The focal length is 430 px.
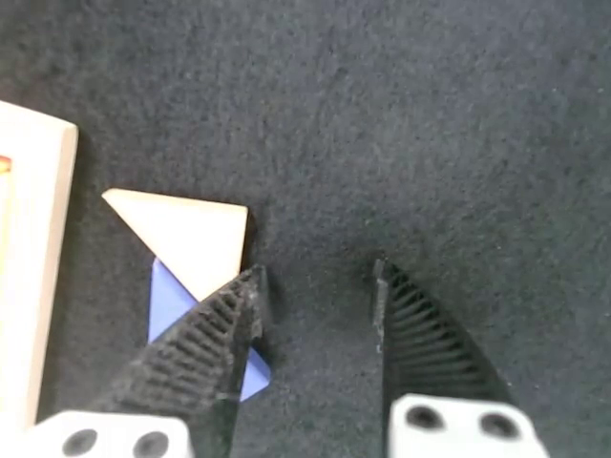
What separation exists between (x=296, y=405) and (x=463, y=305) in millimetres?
60

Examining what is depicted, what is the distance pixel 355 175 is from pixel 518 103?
0.044m

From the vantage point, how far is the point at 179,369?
3.56 inches

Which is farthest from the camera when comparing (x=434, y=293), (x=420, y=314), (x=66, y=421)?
(x=434, y=293)

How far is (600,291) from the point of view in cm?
12.7

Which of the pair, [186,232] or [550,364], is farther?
[550,364]

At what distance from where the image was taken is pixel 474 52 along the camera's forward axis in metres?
0.106

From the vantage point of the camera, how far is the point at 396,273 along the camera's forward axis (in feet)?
0.375

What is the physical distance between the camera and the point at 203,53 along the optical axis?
0.341 ft

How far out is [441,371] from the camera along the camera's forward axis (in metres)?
0.085

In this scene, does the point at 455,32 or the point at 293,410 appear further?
the point at 293,410

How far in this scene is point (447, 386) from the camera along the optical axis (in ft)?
0.268

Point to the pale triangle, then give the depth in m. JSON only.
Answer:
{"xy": [192, 234], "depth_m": 0.112}

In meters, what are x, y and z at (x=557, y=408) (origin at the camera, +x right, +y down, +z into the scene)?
(0.083, 0.060, 0.140)

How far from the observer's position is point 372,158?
0.113 m

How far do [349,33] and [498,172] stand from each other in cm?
5.3

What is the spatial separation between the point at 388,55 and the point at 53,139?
8.2 centimetres

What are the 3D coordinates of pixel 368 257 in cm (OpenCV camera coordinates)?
(1.9, 1.0, 12.2)
